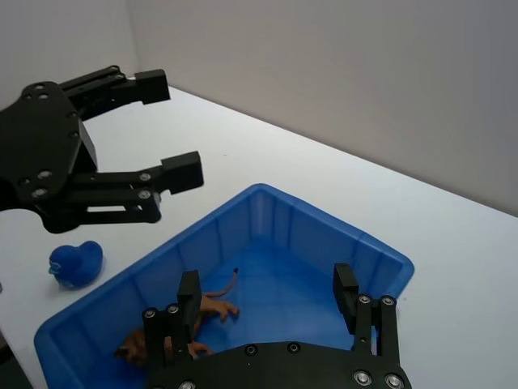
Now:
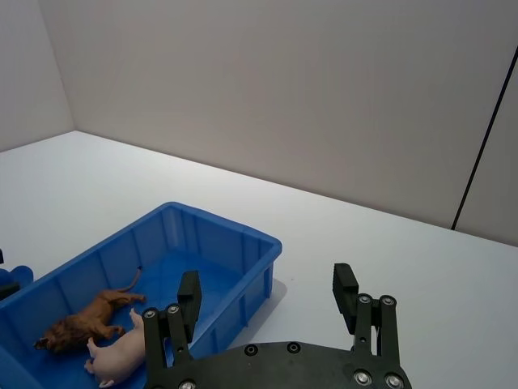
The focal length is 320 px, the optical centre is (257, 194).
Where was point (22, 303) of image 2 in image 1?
[95, 307]
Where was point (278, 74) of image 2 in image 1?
[405, 22]
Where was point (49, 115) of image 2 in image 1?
[116, 60]
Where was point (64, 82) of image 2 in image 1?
[132, 22]
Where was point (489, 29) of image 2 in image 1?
out of view
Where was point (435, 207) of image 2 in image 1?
out of view
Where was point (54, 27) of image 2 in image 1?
out of view
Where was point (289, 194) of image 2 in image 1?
[391, 177]
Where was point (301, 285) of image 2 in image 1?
[420, 310]
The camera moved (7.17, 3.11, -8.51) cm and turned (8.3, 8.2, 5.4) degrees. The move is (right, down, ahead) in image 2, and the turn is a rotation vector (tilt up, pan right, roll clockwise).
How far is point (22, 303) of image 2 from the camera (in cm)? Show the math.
In image 1: (95, 307)
Lens distortion: small
Without the rotation = (95, 307) rotated by (-8.3, -8.2, -5.4) degrees = (34, 396)
Disparity in y = 396 - 303 = 93 px
Pixels from centre = 396 - 194 = 202 px
Depth = (focal length × move down - pixels from centre × move ahead) / disparity = (320 × 3.11 - 202 × (-8.51)) / 93 = (995.2 - (-1719.02)) / 93 = 2714.22 / 93 = 29.2 cm
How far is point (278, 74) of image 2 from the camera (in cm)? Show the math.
In image 1: (405, 22)
Lens distortion: small
Without the rotation = (405, 22) rotated by (-8.3, -8.2, -5.4) degrees = (333, 75)
Disparity in x = 333 - 278 = 55 px
Pixels from centre = 333 - 257 = 76 px
Depth = (focal length × move right - pixels from centre × move ahead) / disparity = (320 × 7.17 - 76 × (-8.51)) / 55 = (2294.4 - (-646.76)) / 55 = 2941.16 / 55 = 53.5 cm
